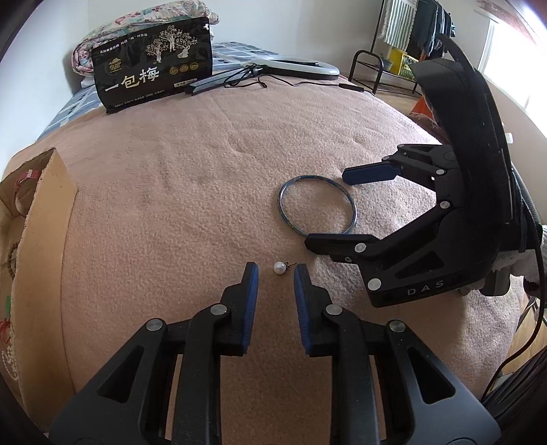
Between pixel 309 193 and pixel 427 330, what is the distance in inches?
6.28

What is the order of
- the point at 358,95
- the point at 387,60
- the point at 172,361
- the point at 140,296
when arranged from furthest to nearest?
the point at 387,60 → the point at 358,95 → the point at 140,296 → the point at 172,361

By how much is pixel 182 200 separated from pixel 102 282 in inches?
3.88

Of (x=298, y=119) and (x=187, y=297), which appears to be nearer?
(x=187, y=297)

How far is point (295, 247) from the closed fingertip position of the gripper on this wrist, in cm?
3.0

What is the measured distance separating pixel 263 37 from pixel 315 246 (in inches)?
68.73

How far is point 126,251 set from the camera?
0.13 metres

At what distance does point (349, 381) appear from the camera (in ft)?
0.14

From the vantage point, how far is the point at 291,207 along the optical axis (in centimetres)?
17.7

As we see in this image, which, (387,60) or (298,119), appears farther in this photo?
(387,60)

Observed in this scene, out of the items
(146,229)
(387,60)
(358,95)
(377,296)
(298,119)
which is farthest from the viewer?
(387,60)

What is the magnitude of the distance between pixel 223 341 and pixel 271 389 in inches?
2.56

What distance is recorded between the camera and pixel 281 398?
8.9 cm

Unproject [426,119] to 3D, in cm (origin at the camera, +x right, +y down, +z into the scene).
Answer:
(117.8, -75.6, 118.9)

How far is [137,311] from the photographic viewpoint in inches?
4.30

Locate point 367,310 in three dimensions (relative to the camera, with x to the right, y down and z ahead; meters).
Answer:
(0.065, 0.065, 0.127)

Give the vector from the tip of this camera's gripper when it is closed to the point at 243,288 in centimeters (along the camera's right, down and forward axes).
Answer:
(-1.4, -0.2, -3.9)

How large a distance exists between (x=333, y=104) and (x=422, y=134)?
206mm

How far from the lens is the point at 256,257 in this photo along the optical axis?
146 millimetres

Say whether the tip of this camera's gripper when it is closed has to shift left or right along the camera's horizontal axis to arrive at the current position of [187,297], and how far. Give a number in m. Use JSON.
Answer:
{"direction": "left", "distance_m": 0.056}

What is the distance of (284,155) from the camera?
220 millimetres

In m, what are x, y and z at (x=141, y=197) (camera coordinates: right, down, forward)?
(-0.124, -0.018, 0.168)

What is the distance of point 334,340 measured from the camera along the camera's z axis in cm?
6.4

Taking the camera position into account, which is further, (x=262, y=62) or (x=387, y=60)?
(x=387, y=60)

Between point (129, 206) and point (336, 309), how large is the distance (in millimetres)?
185

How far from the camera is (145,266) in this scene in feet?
0.43

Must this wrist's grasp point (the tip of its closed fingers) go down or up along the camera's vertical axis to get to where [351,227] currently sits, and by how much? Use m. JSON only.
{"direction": "up", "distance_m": 0.026}
